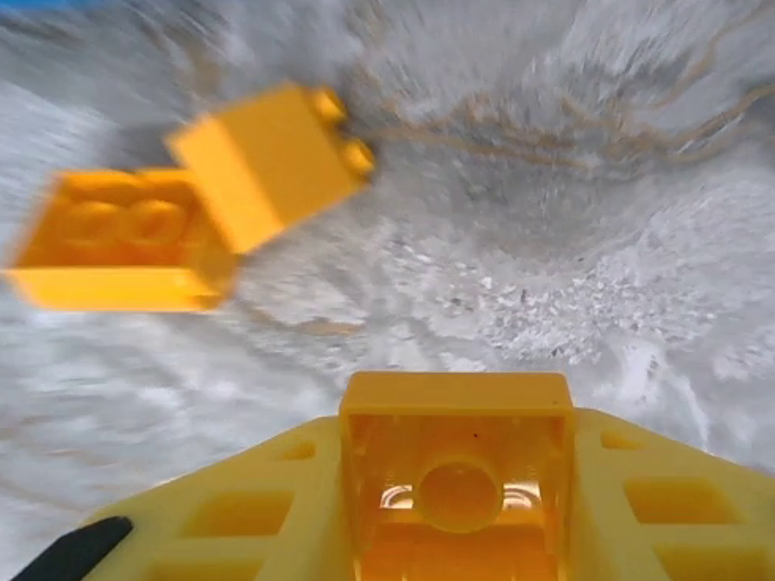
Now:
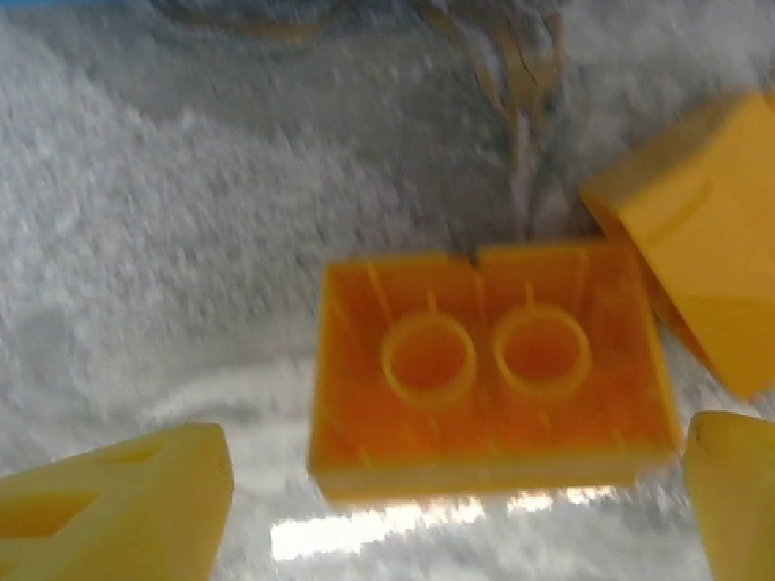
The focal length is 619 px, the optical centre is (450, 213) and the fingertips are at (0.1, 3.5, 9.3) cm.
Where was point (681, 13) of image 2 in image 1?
[293, 37]
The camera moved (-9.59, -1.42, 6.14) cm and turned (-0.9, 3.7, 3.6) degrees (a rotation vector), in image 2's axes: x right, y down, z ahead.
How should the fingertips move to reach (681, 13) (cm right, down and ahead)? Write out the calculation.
Match in image 1: (293, 37)
Lens distortion: small
Corrected for the turn = (293, 37) rotated by (0.9, -3.7, -3.6) degrees = (237, 35)
Shift in x = 237 − 681 = -444 px
Pixels from centre = 237 − 450 = -213 px
Depth = (focal length × move right − pixels from centre × move ahead) / shift = (619 × (-9.59) − (-213) × 6.14) / (-444) = (-5936.21 − (-1307.82)) / (-444) = -4628.39 / (-444) = 10.4 cm
Right of the camera = (x − centre x) × depth / focal length = (681 − 450) × 10.4 / 619 = 3.9 cm
Down from the camera = (y − centre y) × depth / focal length = (13 − 213) × 10.4 / 619 = -3.4 cm
From the fingertips = (right, down, depth) − fingertips = (3.9, -3.4, 10.4) − (0.1, 3.5, 9.3) = (3.8, -6.9, 1.1) cm
Between the fingers? no
